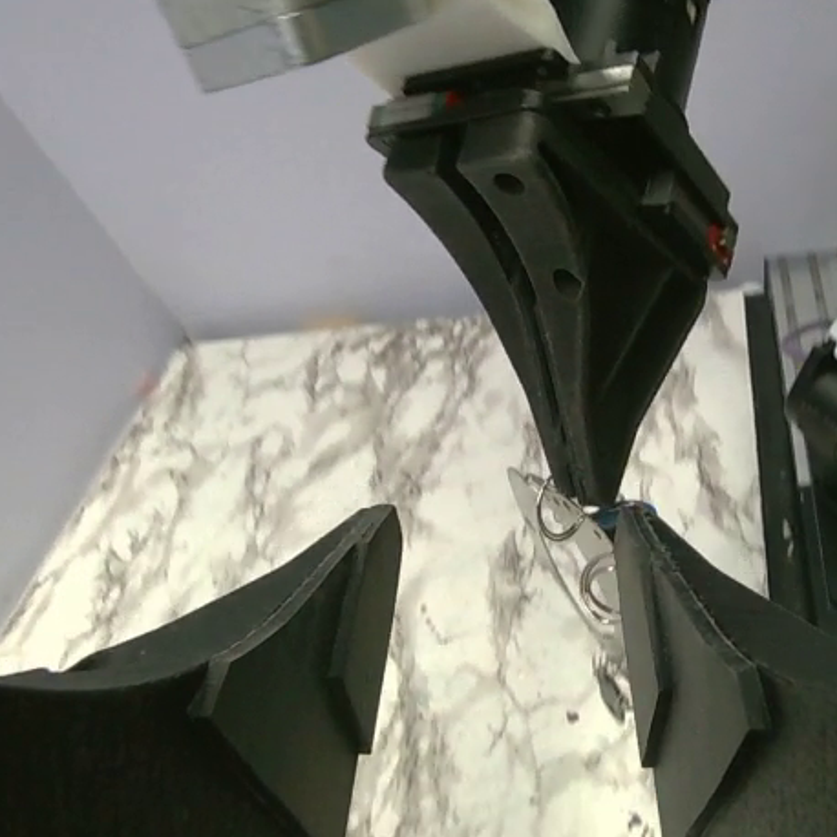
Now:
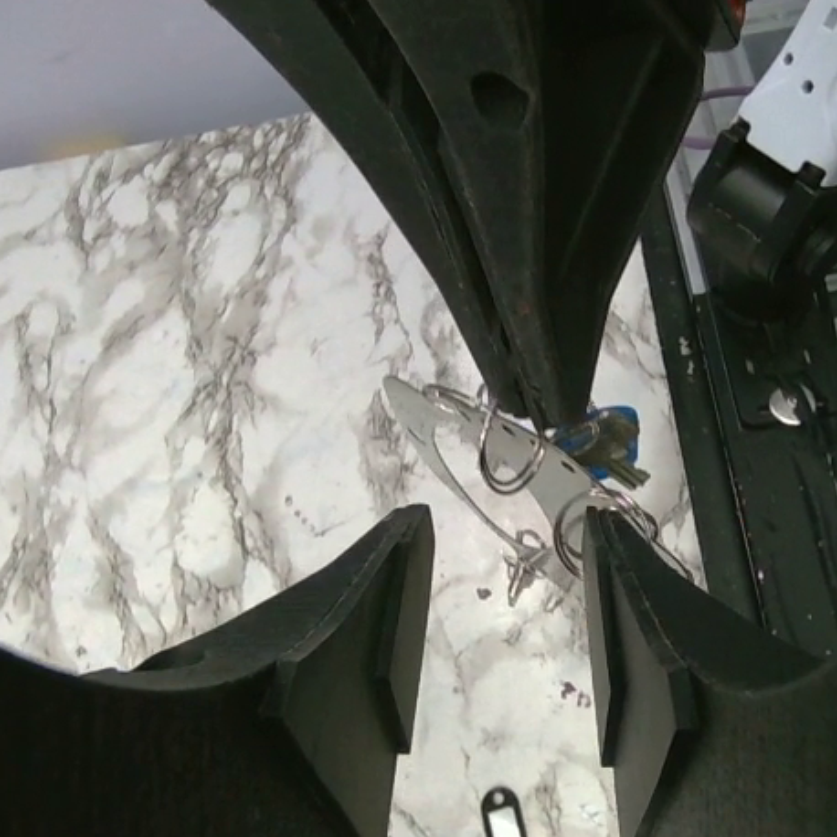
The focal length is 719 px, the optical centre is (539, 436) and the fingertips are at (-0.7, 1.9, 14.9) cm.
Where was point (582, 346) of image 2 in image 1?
[616, 447]
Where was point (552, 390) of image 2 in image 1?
[590, 471]
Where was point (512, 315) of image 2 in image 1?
[567, 414]
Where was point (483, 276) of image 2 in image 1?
[552, 388]
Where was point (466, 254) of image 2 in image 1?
[544, 373]
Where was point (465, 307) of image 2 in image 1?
[540, 407]
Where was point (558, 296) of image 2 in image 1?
[599, 406]
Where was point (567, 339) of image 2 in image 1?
[603, 436]
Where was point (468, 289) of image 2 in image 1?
[543, 396]
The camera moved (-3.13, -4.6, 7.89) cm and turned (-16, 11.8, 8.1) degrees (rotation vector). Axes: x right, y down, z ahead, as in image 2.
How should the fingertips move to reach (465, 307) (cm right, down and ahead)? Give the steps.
In image 1: (540, 407)
Lens distortion: small
With the camera's turn undone = (540, 407) rotated by (16, -11.8, -8.1) degrees = (366, 206)
Parallax in y = 206 - 307 = -101 px
Pixels from centre = 206 - 436 = -230 px
Depth = (focal length * move down - pixels from centre * move ahead) / parallax = (719 * (-4.6) - (-230) * 7.89) / (-101) = (-3307.4 - (-1814.7)) / (-101) = -1492.7 / (-101) = 14.8 cm
Right of the camera = (x - centre x) * depth / focal length = (465 - 539) * 14.8 / 719 = -1.5 cm
Down from the camera = (y - centre y) * depth / focal length = (307 - 436) * 14.8 / 719 = -2.7 cm
Offset = (right, down, depth) - fingertips = (-1.5, -2.7, 14.8) - (-0.7, 1.9, 14.9) = (-0.8, -4.6, -0.1) cm
Between the fingers? no
